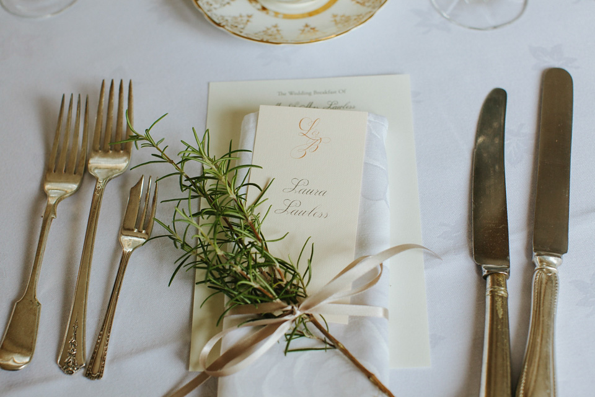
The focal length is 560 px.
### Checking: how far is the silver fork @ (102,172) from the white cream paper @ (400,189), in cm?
approximately 20.5 cm

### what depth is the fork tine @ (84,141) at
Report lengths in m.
approximately 0.398 m

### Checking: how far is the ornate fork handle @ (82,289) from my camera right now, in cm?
approximately 35.6 cm

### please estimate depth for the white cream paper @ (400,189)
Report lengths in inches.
approximately 15.0 in

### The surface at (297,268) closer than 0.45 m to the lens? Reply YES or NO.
YES

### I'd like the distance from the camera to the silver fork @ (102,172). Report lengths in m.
approximately 0.389 m

